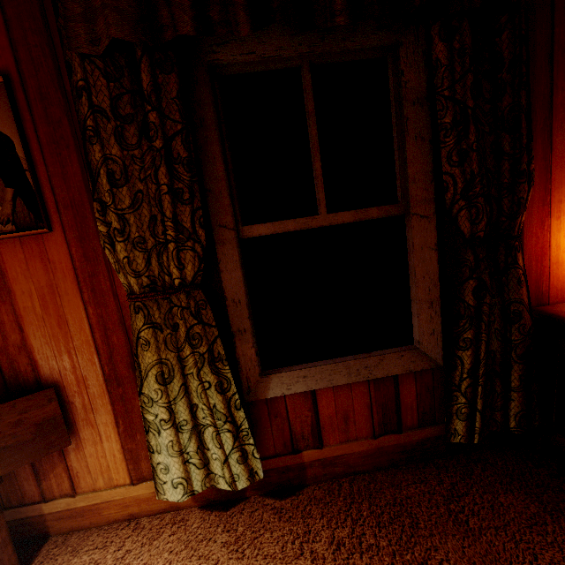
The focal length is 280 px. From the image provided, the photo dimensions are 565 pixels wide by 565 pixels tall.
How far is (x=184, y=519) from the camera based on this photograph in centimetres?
151

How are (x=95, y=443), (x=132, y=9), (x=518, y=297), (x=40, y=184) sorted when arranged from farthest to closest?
(x=95, y=443) > (x=518, y=297) > (x=40, y=184) > (x=132, y=9)

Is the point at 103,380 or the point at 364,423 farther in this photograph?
the point at 364,423

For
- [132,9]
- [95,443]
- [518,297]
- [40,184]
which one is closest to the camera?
[132,9]

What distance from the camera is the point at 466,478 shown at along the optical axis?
1503 mm

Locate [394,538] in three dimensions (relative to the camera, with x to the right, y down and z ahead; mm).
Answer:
(502, 1152, 1270)

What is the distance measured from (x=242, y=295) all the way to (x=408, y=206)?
93 centimetres

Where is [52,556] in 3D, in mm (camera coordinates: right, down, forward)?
(-1153, 1374, 1416)

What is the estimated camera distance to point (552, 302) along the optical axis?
1540 mm

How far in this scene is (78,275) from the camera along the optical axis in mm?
1317

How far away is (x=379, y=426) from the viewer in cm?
158

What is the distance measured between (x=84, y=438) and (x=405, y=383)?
67.4 inches

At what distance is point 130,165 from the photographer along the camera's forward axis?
1.12 m

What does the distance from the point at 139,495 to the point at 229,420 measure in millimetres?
754

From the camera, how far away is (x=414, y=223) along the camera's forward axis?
4.55ft

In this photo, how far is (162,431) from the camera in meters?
1.29

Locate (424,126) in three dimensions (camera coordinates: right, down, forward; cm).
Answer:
(65, -71, 130)

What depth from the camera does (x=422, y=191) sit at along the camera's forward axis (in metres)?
1.35

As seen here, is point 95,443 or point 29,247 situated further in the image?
point 95,443

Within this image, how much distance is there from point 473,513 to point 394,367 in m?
0.73

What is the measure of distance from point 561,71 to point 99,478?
308cm

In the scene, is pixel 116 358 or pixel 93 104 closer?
pixel 93 104

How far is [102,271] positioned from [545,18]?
7.73 ft
